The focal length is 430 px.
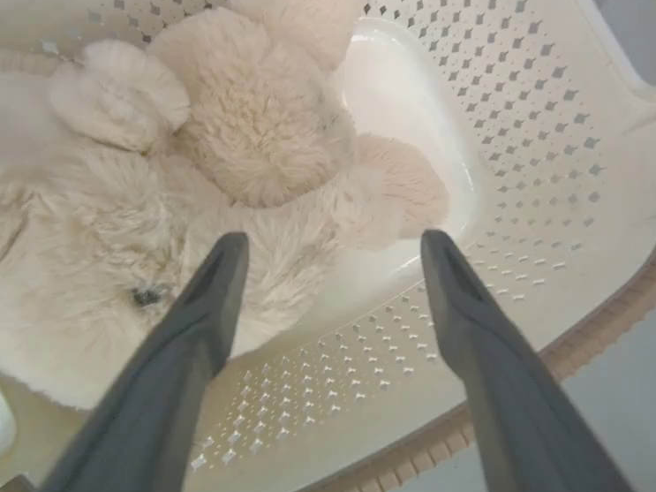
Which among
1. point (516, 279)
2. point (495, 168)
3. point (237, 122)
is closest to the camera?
point (237, 122)

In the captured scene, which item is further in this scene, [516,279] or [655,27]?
[655,27]

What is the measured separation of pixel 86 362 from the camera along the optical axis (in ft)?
0.51

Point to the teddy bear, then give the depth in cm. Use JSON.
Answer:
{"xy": [140, 203], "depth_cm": 15.6}

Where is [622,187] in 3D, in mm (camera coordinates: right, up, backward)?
(131, 26, -182)

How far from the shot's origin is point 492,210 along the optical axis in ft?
0.94

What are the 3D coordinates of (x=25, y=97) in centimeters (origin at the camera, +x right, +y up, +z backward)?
(-11.3, 5.5, -15.9)

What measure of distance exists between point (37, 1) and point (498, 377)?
22.1 centimetres

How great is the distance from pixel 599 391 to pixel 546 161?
191 millimetres

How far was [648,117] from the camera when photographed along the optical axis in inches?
6.53

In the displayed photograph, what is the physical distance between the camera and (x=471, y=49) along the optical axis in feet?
0.83

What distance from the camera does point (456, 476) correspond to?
0.31 metres

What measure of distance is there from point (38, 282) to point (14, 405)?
0.06 metres

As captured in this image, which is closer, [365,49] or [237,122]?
[237,122]

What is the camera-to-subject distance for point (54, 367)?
0.508 ft

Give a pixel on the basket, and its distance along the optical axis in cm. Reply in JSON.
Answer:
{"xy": [582, 177], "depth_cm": 20.6}

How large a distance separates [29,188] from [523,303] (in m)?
0.21

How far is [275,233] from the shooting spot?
168mm

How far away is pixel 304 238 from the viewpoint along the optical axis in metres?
0.17
